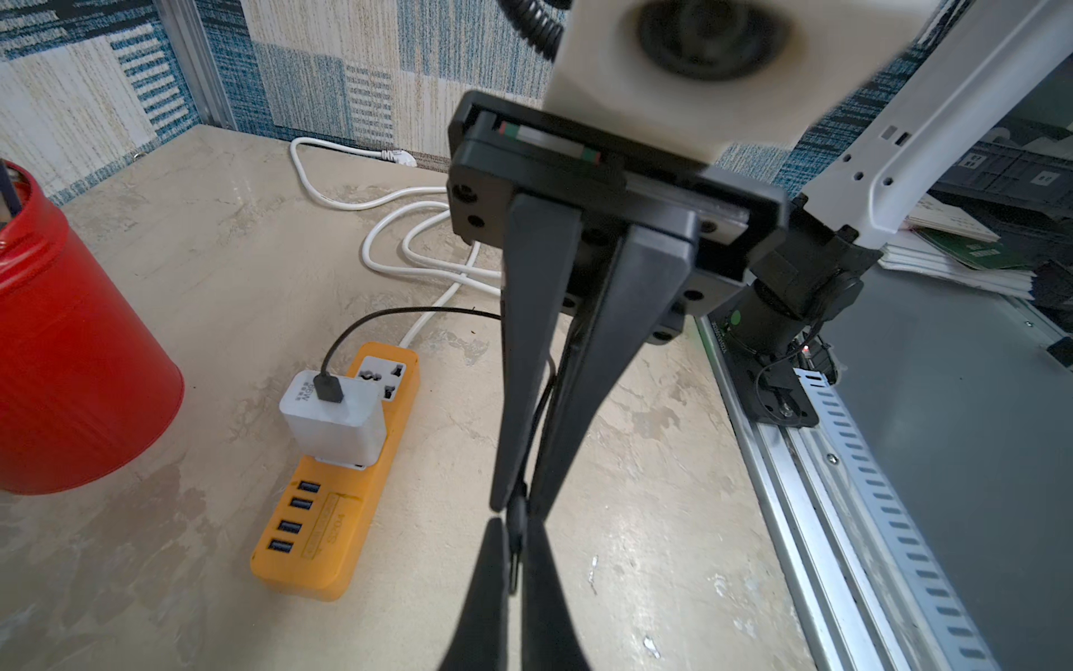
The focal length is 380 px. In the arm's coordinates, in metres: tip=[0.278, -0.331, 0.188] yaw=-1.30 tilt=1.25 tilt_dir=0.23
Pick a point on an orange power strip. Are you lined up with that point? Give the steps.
Orange power strip: pixel (307, 553)
Going straight down, the gripper lands at: (484, 639)
Offset right in the picture ≈ -0.103 m
Offset up in the picture ≈ 0.031 m
Picture right, in the arm's axes = (cos(yaw), sin(yaw)) = (cos(-1.30), sin(-1.30)) = (0.267, -0.964)
Picture up, in the arm's axes = (-sin(yaw), cos(yaw)) = (0.964, 0.267)
Move = offset right · picture right + offset up · picture up = -0.103 · (0.267, -0.964) + 0.031 · (0.964, 0.267) = (0.002, 0.108) m
Target = tip + move = (0.278, -0.331) + (0.002, 0.108) = (0.280, -0.223) m
Length of the move = √(0.002² + 0.108²) = 0.108 m
Lined up (within 0.02 m)? 0.108 ≥ 0.02, so no
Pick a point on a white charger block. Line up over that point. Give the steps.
White charger block: pixel (341, 431)
Going straight down, the gripper lands at: (484, 639)
Offset right in the picture ≈ -0.091 m
Offset up in the picture ≈ 0.079 m
Picture right, in the arm's axes = (cos(yaw), sin(yaw)) = (cos(-1.30), sin(-1.30)) = (0.267, -0.964)
Picture up, in the arm's axes = (-sin(yaw), cos(yaw)) = (0.964, 0.267)
Move = offset right · picture right + offset up · picture up = -0.091 · (0.267, -0.964) + 0.079 · (0.964, 0.267) = (0.052, 0.109) m
Target = tip + move = (0.278, -0.331) + (0.052, 0.109) = (0.330, -0.222) m
Length of the move = √(0.052² + 0.109²) = 0.121 m
Lined up before moving (within 0.02 m)? 0.121 ≥ 0.02, so no
